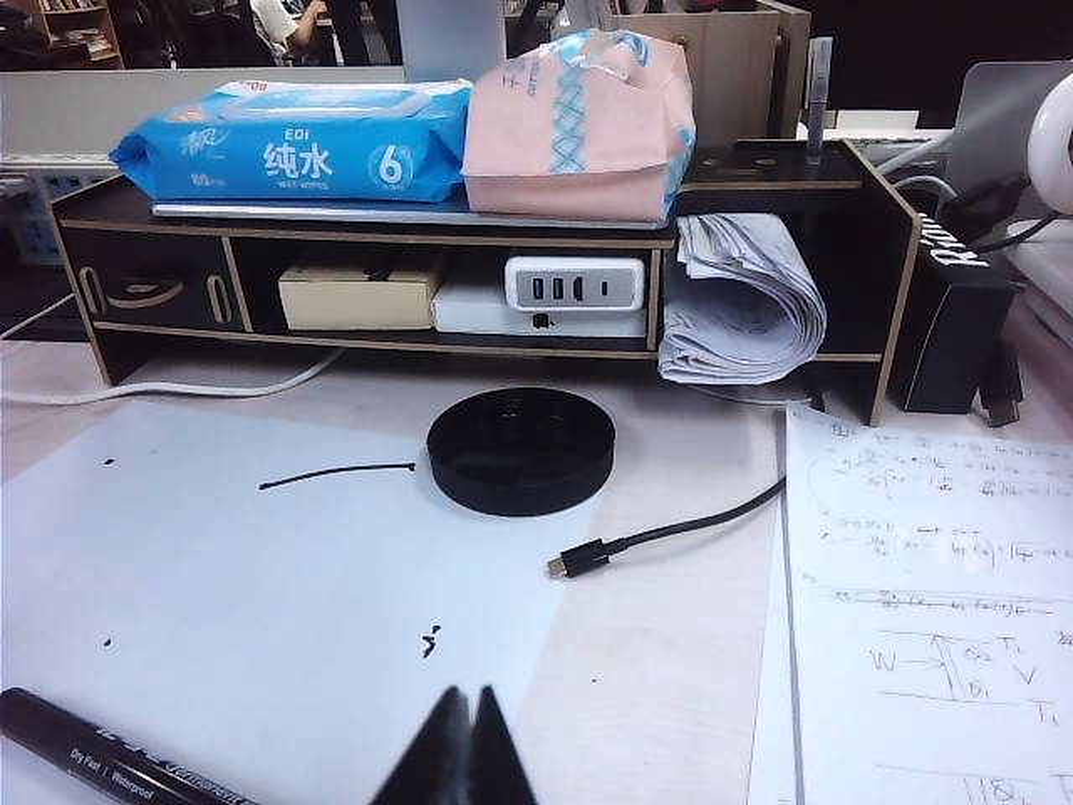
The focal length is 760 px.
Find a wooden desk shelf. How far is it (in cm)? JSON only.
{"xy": [502, 233], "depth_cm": 41.1}
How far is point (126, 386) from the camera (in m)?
0.483
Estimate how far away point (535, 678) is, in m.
0.288
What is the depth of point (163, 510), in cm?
38.2
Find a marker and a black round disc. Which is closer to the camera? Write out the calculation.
Marker: pixel (119, 762), depth ≈ 24.4 cm
Black round disc: pixel (518, 450), depth ≈ 40.0 cm
Depths: 24.4 < 40.0
Closer to the camera: marker
